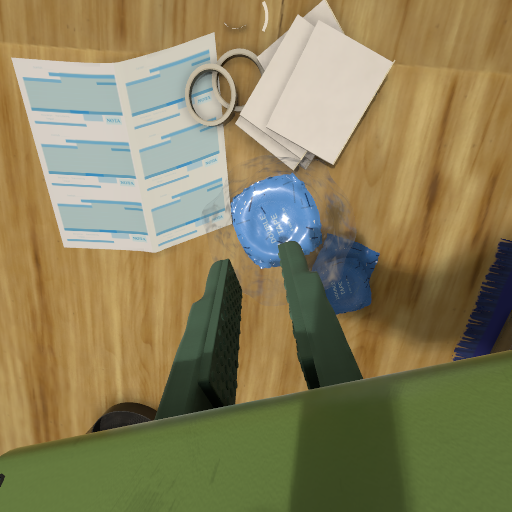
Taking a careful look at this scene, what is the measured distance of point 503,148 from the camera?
1.363 feet

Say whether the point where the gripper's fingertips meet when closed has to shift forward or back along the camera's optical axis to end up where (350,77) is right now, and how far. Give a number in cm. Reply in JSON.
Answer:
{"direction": "forward", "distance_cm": 22.9}

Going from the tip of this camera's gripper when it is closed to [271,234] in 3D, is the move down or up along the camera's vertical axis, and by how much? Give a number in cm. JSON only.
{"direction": "up", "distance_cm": 2.7}

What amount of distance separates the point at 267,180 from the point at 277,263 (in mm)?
104

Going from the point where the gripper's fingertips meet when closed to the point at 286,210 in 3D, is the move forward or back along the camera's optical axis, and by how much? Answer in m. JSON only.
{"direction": "forward", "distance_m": 0.163}

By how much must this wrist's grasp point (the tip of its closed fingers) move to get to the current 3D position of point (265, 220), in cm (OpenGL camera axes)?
(1.0, 4.4, -16.9)

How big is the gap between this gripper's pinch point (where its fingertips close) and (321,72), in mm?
373

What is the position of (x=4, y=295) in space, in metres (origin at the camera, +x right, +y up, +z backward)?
(-0.602, -0.095, -0.602)

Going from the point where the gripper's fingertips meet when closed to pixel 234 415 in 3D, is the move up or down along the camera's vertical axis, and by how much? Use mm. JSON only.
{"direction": "down", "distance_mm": 29}

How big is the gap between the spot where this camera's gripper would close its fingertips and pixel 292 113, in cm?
34.0

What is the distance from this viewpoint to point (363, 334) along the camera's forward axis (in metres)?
0.524

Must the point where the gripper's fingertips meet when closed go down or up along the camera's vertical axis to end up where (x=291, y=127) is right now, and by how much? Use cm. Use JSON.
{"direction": "up", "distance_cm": 20.5}

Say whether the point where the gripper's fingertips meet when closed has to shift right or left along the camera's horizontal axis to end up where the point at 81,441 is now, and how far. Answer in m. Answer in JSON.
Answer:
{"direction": "left", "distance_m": 0.036}

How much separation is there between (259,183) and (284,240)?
0.250 feet

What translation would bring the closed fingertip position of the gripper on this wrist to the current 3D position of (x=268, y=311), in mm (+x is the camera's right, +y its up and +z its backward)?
(25, -118, -389)

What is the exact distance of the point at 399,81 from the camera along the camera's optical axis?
40.9 centimetres

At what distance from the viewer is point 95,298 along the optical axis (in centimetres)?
57.6

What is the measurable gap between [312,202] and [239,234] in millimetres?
98

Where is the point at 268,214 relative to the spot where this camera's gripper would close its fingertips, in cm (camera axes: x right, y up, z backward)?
(1.4, 5.2, -16.7)

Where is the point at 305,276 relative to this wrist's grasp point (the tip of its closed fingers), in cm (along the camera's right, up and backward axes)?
(1.7, -0.8, 5.1)
